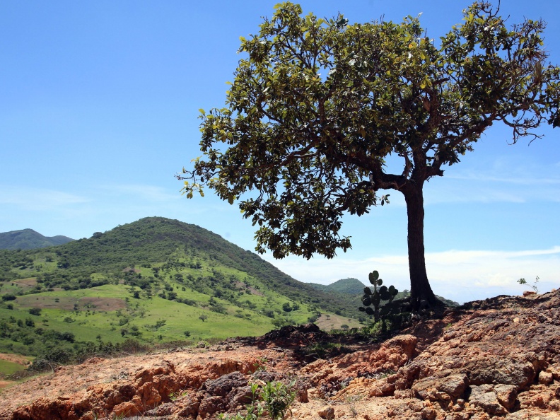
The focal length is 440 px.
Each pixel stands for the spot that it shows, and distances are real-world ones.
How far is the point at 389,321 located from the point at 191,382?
24.3 feet

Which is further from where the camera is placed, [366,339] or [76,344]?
[76,344]

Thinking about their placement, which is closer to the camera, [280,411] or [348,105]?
[280,411]

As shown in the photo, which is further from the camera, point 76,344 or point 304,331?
point 76,344

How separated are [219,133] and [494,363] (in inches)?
363

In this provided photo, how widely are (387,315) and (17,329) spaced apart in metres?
52.1

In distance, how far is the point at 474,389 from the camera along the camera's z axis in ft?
17.8

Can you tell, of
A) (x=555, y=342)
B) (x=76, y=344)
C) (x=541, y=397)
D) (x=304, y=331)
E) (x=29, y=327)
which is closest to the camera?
(x=541, y=397)

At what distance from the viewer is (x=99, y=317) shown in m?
66.6

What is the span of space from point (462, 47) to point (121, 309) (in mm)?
69279

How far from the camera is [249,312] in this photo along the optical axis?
78.3m

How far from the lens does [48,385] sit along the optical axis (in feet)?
33.9

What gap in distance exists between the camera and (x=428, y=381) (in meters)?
5.94

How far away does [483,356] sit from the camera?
5990 mm

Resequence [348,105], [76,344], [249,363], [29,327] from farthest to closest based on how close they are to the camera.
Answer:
[29,327] → [76,344] → [348,105] → [249,363]

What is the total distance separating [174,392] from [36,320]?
60.4 meters

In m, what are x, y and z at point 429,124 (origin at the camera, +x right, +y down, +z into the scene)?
(4.62, -2.65, 13.58)

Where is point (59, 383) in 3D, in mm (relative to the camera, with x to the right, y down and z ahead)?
(-5003, 3933, 10126)

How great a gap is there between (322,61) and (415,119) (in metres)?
3.74

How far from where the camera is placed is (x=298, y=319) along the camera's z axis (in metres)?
68.2

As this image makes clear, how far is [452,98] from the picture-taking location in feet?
48.8

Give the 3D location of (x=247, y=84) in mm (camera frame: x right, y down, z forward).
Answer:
(-926, -3631, 12849)

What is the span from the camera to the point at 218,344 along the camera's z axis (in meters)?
13.6
